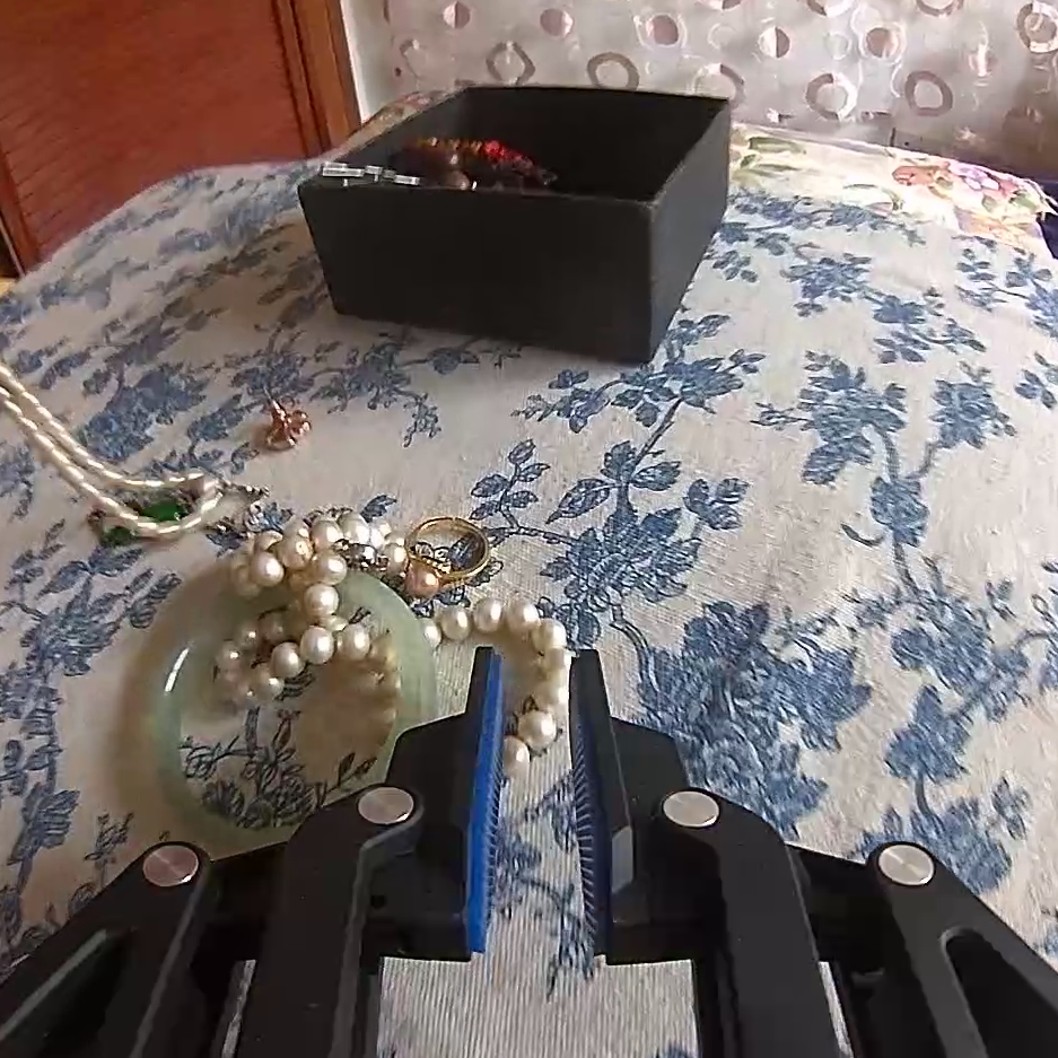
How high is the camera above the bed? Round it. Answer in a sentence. The lens's height over the bed is 14 cm.
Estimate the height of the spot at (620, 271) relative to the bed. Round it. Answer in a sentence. Measured up from the bed, the spot at (620, 271) is at 3 cm.
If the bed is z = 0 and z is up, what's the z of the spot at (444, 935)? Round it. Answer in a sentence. Relative to the bed, the height of the spot at (444, 935) is 6 cm.
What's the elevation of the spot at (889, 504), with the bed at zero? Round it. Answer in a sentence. The spot at (889, 504) is 0 cm above the bed.
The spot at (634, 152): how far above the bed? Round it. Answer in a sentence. The spot at (634, 152) is 3 cm above the bed.
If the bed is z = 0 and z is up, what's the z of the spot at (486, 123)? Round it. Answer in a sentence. Measured up from the bed, the spot at (486, 123) is at 4 cm.
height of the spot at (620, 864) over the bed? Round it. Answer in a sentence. Relative to the bed, the height of the spot at (620, 864) is 5 cm.
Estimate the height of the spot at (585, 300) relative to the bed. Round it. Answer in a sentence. The spot at (585, 300) is 2 cm above the bed.
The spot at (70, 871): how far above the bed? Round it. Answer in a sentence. The spot at (70, 871) is 0 cm above the bed.
